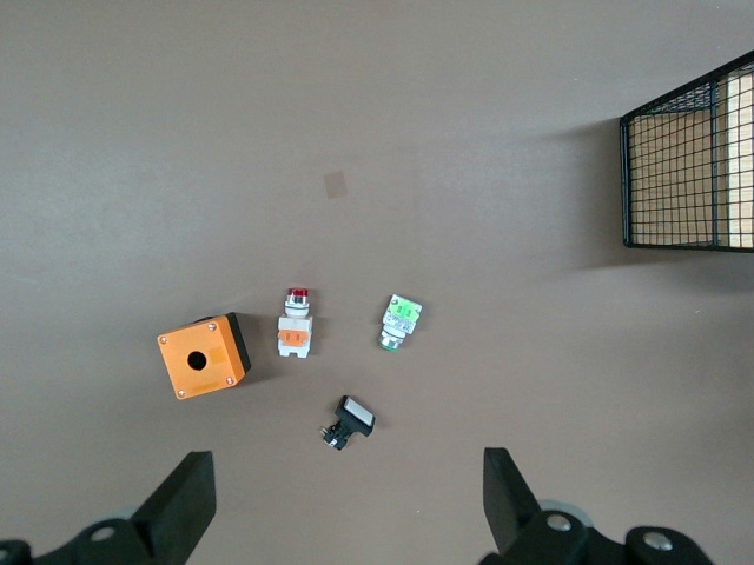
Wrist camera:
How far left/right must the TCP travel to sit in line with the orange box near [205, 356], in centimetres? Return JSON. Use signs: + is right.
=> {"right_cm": -18.9}
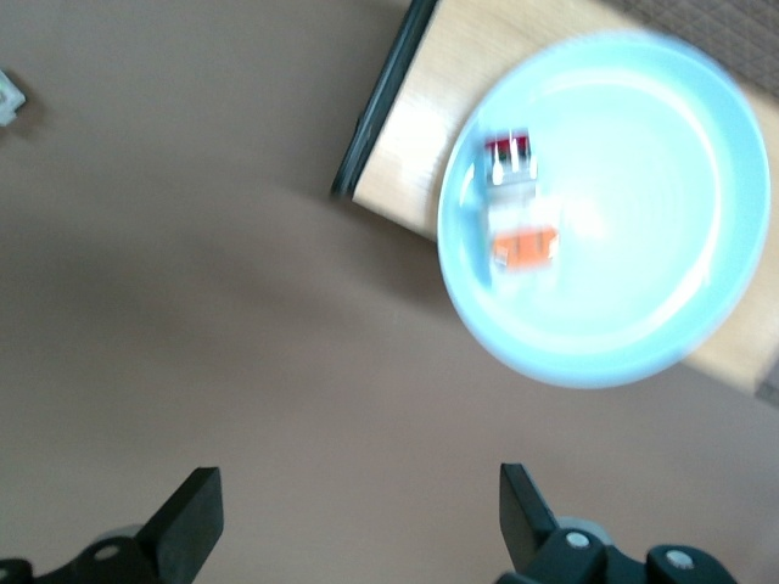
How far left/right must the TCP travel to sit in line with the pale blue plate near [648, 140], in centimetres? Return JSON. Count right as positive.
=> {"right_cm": 15.2}
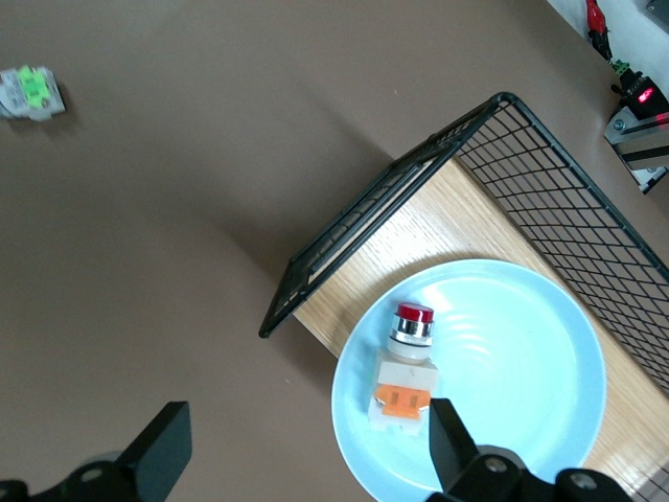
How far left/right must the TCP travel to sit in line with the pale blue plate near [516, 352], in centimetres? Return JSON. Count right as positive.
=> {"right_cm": 13.4}
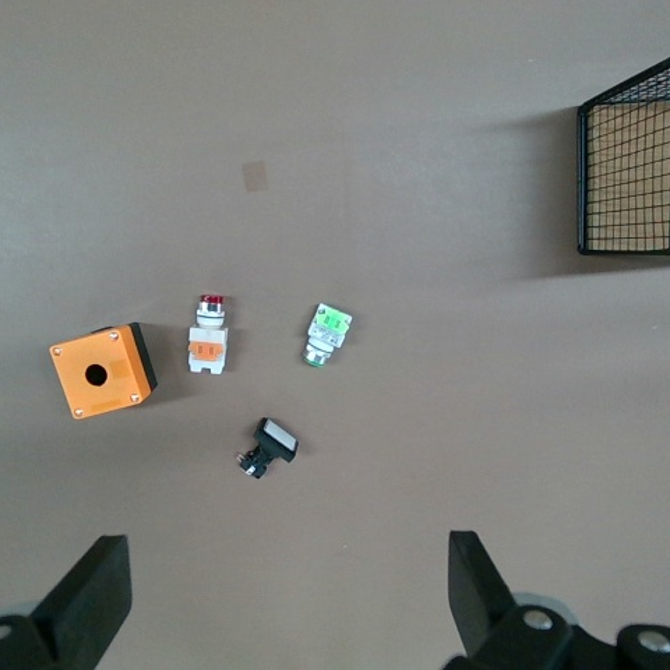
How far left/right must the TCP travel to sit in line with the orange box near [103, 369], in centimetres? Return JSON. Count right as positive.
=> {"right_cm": -21.2}
